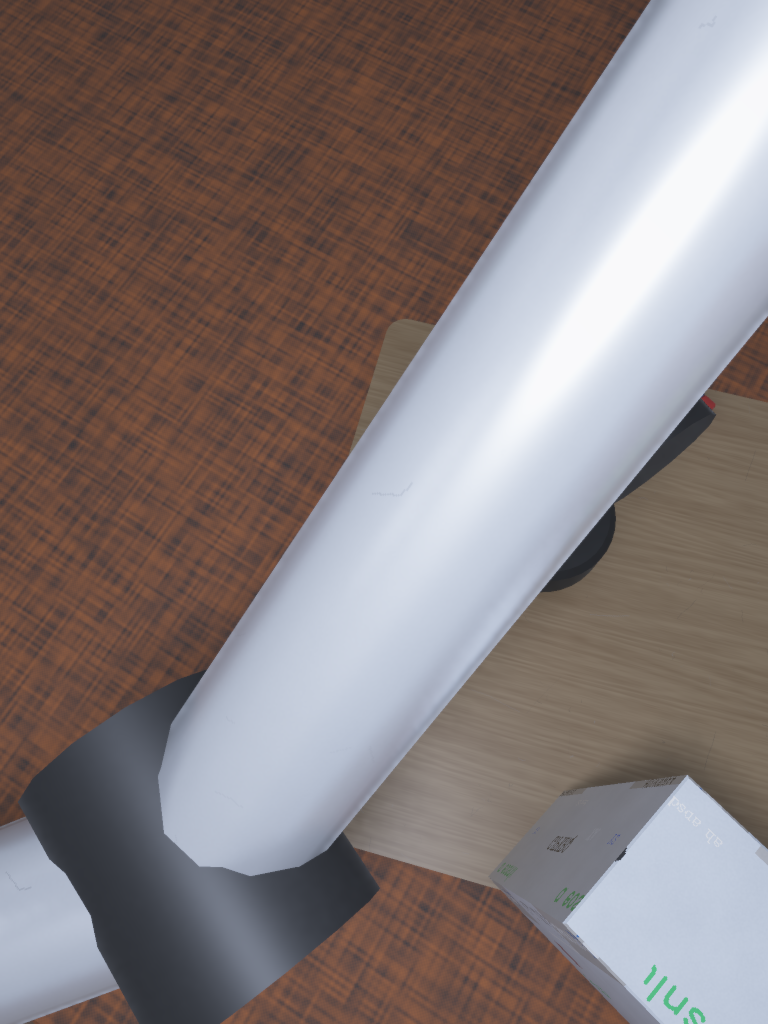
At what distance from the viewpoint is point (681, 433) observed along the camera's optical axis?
32.8cm

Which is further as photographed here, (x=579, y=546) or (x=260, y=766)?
(x=579, y=546)

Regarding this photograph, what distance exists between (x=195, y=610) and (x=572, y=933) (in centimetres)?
30.4

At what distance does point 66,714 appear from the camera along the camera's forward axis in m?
0.49

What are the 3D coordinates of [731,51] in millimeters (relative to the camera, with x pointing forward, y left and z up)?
(119, -48, 63)

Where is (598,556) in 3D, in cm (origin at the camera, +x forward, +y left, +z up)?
(48.1, -11.9, -2.5)

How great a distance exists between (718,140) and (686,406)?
0.04 meters

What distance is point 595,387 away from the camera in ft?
0.45

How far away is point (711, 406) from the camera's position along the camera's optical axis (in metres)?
0.53

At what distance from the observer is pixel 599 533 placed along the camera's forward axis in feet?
1.58

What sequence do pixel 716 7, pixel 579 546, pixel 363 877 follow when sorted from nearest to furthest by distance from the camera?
pixel 716 7
pixel 363 877
pixel 579 546

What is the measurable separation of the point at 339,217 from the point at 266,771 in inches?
19.54

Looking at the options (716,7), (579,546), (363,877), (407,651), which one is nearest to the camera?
(716,7)

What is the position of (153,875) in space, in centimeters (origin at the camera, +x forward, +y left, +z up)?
(18.0, 4.8, -7.6)

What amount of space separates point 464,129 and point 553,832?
0.48 metres

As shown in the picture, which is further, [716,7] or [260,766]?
[260,766]

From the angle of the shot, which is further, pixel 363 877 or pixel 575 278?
pixel 363 877

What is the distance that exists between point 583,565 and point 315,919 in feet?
1.07

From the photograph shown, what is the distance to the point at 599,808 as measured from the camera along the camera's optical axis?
0.35 m

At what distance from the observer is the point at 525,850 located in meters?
0.42

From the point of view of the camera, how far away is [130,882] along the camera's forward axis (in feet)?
0.60

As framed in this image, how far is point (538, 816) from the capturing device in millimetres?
467

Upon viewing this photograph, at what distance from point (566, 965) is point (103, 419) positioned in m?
0.41
